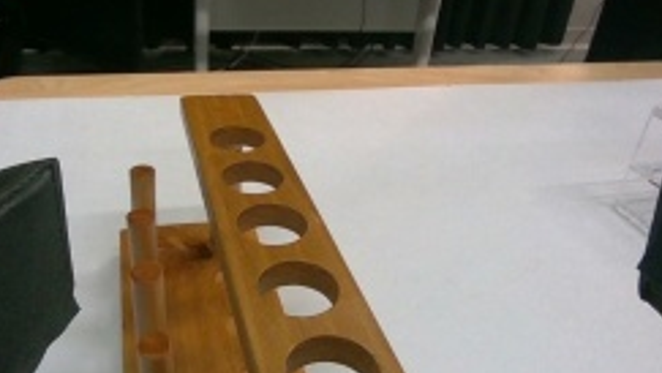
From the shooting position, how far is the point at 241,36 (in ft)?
7.42

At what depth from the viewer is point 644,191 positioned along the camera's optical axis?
41.8cm

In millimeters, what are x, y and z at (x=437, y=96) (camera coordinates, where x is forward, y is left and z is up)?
(526, -93, 80)

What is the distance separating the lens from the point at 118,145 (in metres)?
0.39

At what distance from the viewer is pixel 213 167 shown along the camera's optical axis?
0.22 metres

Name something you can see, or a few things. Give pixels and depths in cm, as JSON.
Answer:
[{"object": "wooden rack", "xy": [295, 284], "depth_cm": 17.9}]

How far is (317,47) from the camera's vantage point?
2.40 meters

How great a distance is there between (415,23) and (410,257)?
1766mm

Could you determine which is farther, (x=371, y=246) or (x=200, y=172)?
(x=371, y=246)

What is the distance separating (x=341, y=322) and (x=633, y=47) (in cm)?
165.5

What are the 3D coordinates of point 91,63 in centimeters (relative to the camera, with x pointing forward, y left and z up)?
(180.1, 75.2, 38.4)

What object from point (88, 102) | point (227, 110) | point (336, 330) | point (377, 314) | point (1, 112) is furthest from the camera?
point (88, 102)

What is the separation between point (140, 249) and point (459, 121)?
33.6 centimetres

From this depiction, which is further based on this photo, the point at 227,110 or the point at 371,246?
the point at 371,246

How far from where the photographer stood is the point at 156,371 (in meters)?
0.16

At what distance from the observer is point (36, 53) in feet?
6.41

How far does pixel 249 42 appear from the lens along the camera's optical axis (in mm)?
2280

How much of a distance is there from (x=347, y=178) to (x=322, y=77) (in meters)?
0.22
